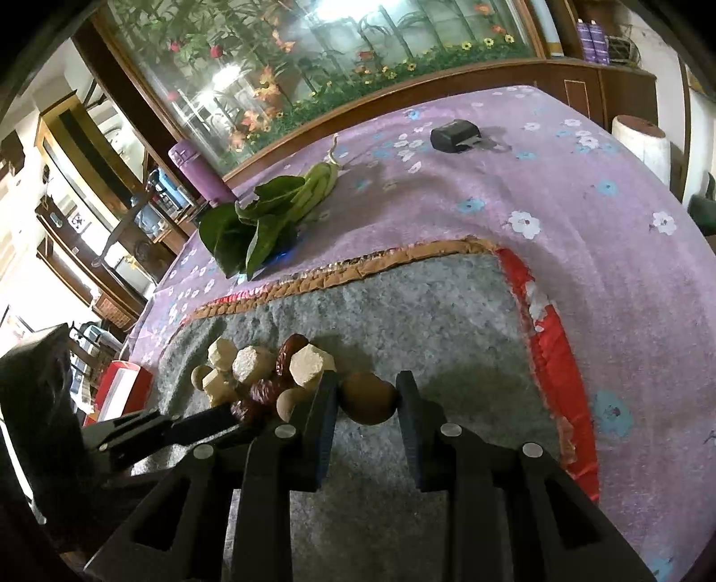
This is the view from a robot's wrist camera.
**is the spot at pixel (x=334, y=187) more distant from the lens than the spot at pixel (x=331, y=106)
True or false?**
false

**The spot at pixel (x=334, y=187) from the spot at pixel (x=282, y=361), distance (meters)? Digits only.**
0.259

**How far is the spot at pixel (x=282, y=361) from where the picture was taken (meters)? Digits only.**
0.166

**Could you work out the distance between the spot at pixel (x=507, y=454) and the spot at pixel (x=173, y=188) (meters)? Digits only.**
1.986

**Work out whether the spot at pixel (x=311, y=152) or the spot at pixel (x=173, y=188) is the more distant one.**
spot at pixel (x=173, y=188)

